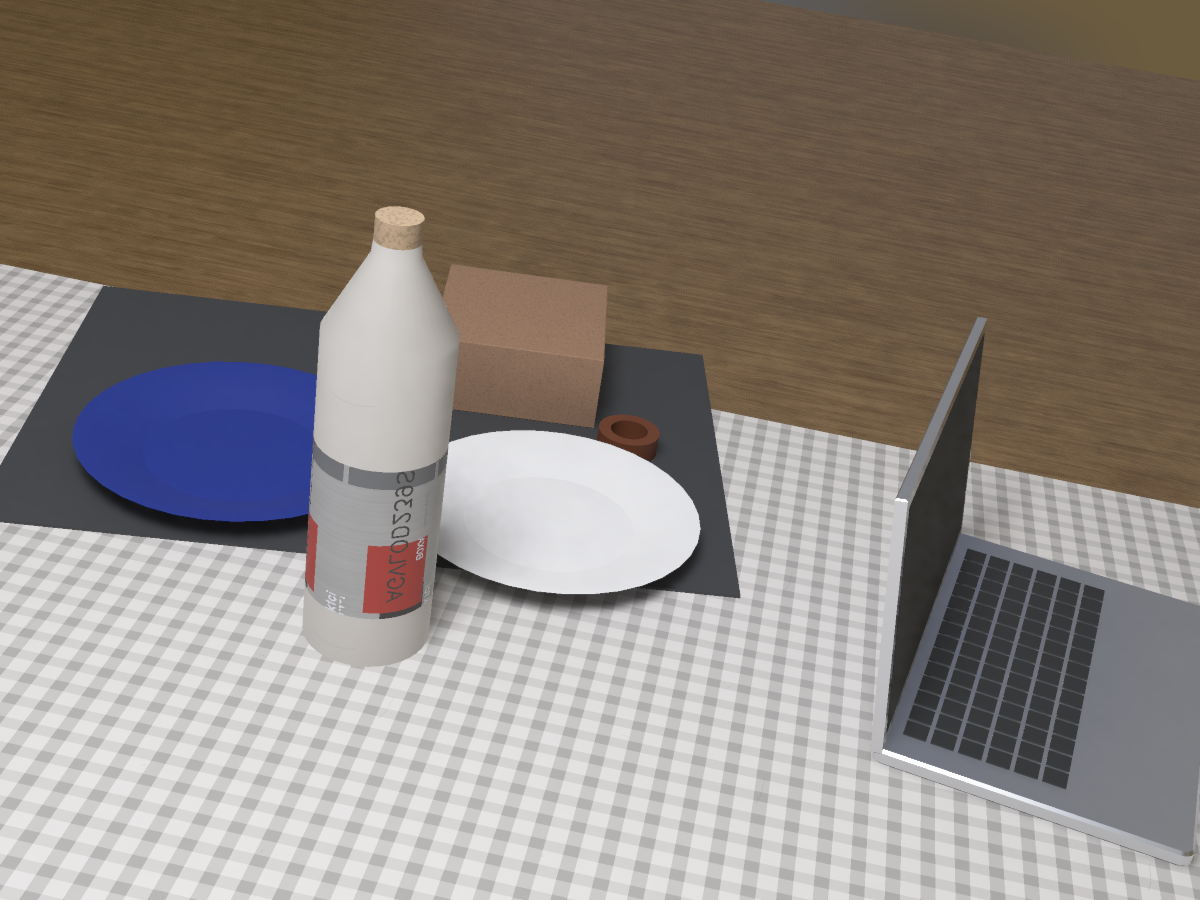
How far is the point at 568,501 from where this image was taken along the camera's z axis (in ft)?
4.386

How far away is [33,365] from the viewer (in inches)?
55.92

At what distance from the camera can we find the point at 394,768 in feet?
3.434

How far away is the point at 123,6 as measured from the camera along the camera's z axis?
458.2 centimetres

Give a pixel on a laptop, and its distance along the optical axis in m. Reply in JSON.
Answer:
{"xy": [1032, 665], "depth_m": 1.217}

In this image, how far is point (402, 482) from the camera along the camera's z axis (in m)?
1.062

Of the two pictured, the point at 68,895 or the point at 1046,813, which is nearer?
the point at 68,895

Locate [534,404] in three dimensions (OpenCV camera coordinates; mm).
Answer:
(-57, -39, 1444)

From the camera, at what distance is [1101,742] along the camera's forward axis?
1150mm

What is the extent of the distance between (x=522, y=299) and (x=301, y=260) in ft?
6.259

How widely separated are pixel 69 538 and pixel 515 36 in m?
3.850

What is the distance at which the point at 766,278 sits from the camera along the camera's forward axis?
11.692 ft

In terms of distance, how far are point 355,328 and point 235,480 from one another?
325mm

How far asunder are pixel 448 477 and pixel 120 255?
210.2 centimetres

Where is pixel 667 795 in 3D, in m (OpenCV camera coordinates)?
(0.043, 0.220, 1.060)

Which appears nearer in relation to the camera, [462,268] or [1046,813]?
[1046,813]

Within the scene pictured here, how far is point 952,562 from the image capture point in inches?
52.21
